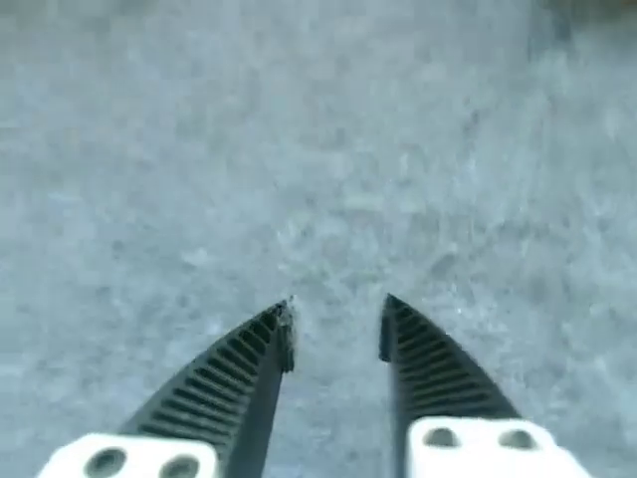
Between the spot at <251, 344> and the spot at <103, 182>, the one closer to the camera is the spot at <251, 344>.
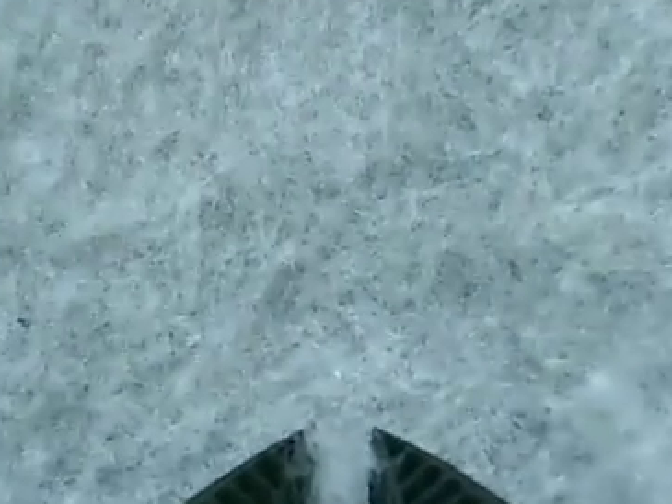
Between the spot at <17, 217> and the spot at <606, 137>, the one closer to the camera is the spot at <606, 137>.
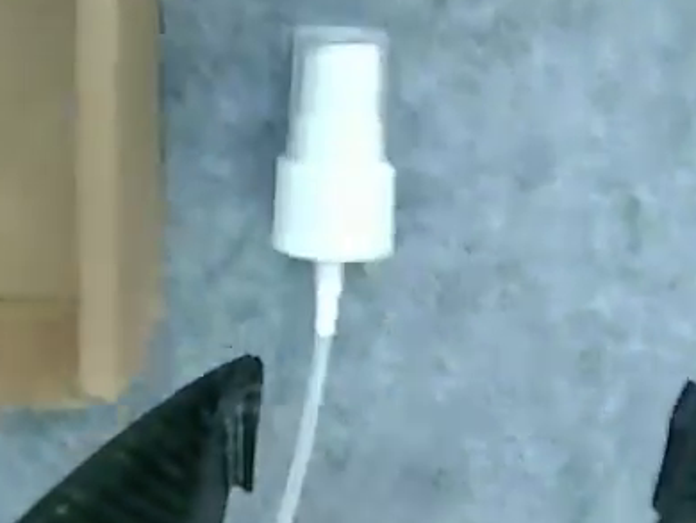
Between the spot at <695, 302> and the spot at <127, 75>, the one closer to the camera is the spot at <127, 75>.
